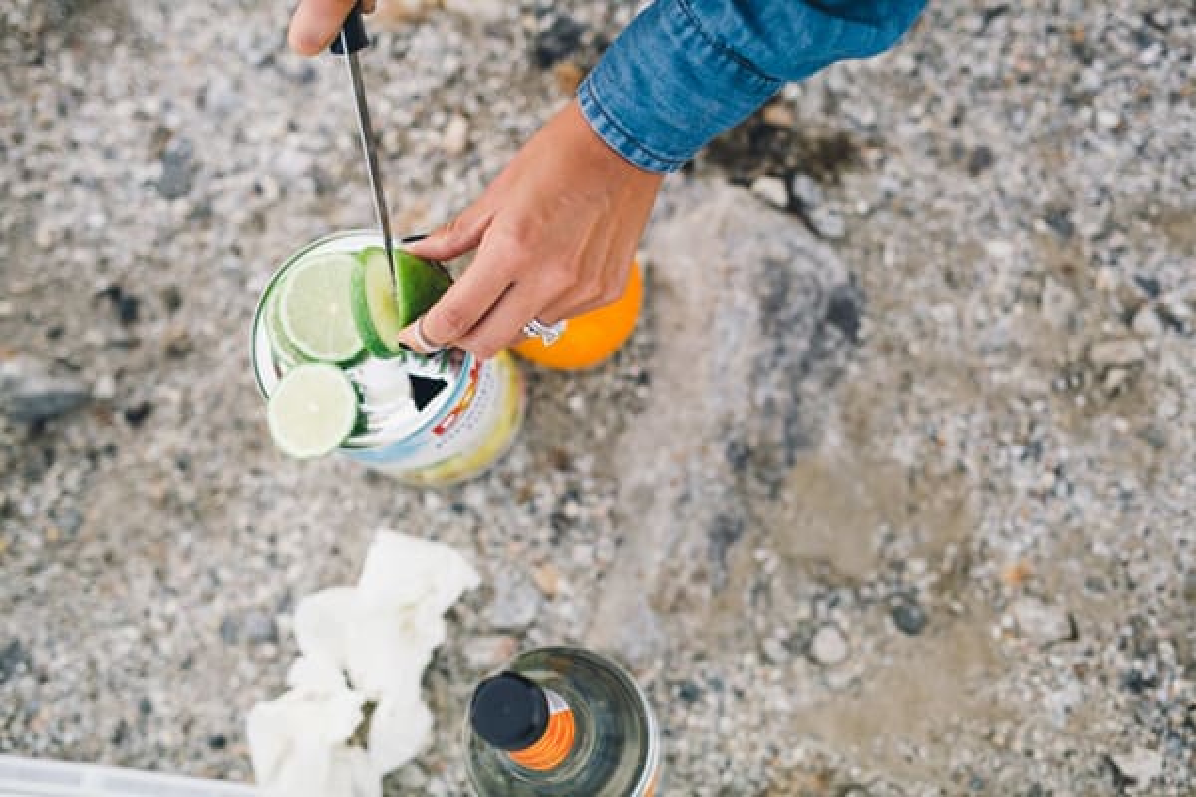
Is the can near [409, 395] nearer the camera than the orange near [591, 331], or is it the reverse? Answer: The can
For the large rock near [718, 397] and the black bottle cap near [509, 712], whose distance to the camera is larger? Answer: The large rock
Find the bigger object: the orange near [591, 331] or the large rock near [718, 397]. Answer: The large rock
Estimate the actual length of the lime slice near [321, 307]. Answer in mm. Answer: ~53 mm
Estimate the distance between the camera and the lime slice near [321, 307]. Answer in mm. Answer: ~731 mm
